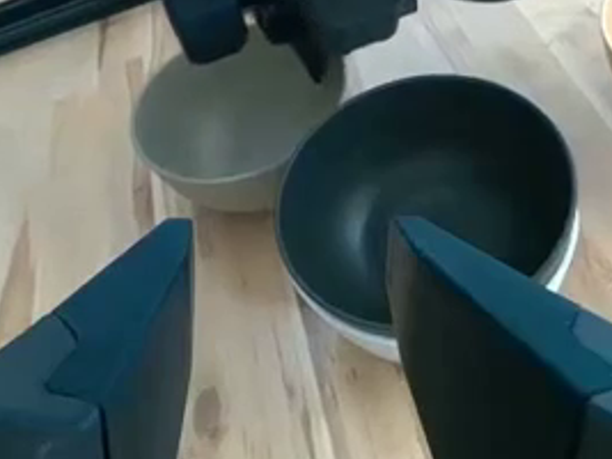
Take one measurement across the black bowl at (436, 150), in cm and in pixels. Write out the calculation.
Physical span ≈ 15.5 cm
Edge pixels: (280, 250), (563, 139)
Span in the image = √((563 − 280)² + (250 − 139)²) = 304 px
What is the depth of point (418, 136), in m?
0.447
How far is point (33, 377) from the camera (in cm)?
6.2
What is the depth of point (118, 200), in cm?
57.3
